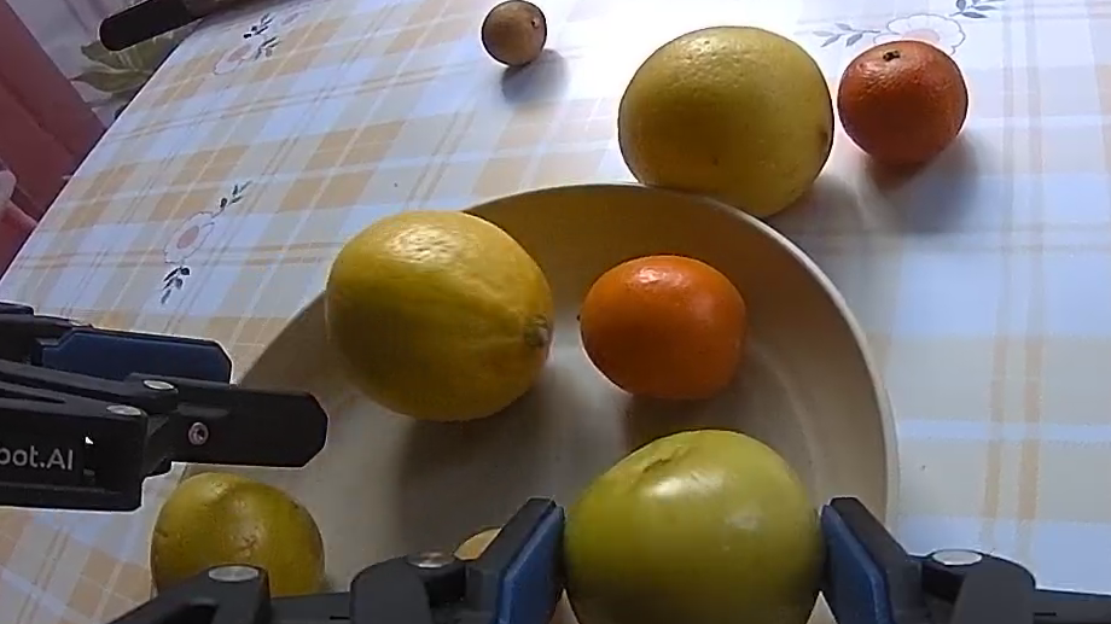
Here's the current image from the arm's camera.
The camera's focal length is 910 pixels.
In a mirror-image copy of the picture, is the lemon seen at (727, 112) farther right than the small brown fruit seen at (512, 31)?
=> no
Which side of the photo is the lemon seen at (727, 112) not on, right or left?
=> left
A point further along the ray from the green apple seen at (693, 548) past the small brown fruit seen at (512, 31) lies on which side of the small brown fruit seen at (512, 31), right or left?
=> left
